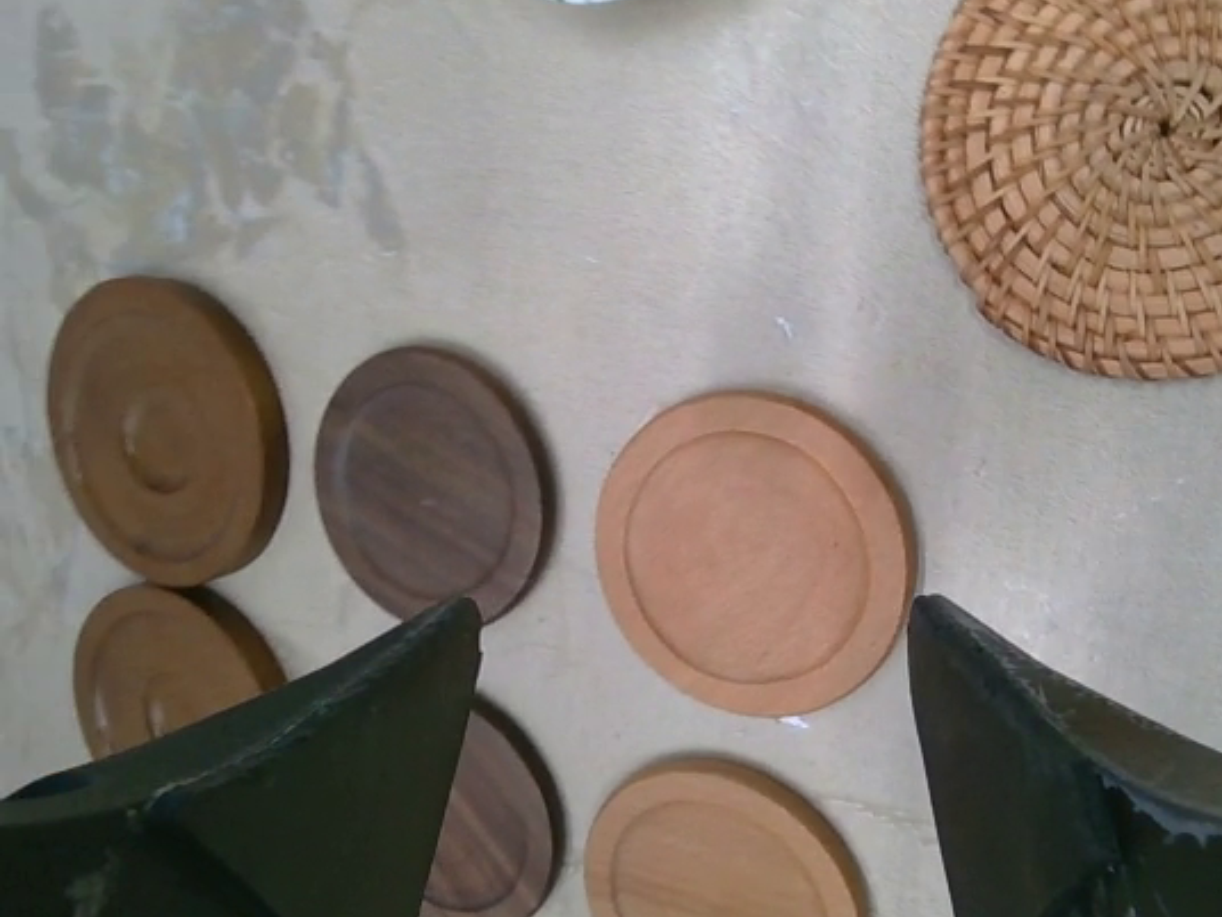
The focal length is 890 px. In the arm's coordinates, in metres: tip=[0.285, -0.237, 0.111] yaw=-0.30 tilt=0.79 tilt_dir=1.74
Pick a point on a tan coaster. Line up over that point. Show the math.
Tan coaster: at (149, 655)
Where the gripper would land: (844, 521)
Error right in the picture ≈ -0.268 m
Error up in the picture ≈ -0.075 m
Picture right, in the arm's axes = (cos(yaw), sin(yaw)) = (cos(-0.30), sin(-0.30)) = (0.955, -0.296)
Picture up, in the arm's axes = (-sin(yaw), cos(yaw)) = (0.296, 0.955)
Move = error right × picture right + error up × picture up = -0.268 × (0.955, -0.296) + (-0.075) × (0.296, 0.955) = (-0.278, 0.008) m
New position = tip + move = (0.285, -0.237) + (-0.278, 0.008) = (0.007, -0.229) m
Distance to move = √((-0.278)² + 0.008²) = 0.278 m
Lined up to begin with (within 0.02 m)? 0.278 ≥ 0.02, so no
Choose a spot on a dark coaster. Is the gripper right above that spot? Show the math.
Dark coaster: at (498, 826)
Where the gripper would land: (844, 521)
Error right in the picture ≈ -0.113 m
Error up in the picture ≈ -0.111 m
Picture right, in the arm's axes = (cos(yaw), sin(yaw)) = (cos(-0.30), sin(-0.30)) = (0.955, -0.296)
Picture up, in the arm's axes = (-sin(yaw), cos(yaw)) = (0.296, 0.955)
Move = error right × picture right + error up × picture up = -0.113 × (0.955, -0.296) + (-0.111) × (0.296, 0.955) = (-0.141, -0.073) m
New position = tip + move = (0.285, -0.237) + (-0.141, -0.073) = (0.144, -0.310) m
Distance to move = √((-0.141)² + (-0.073)²) = 0.159 m
Lined up (within 0.02 m)? 0.159 ≥ 0.02, so no
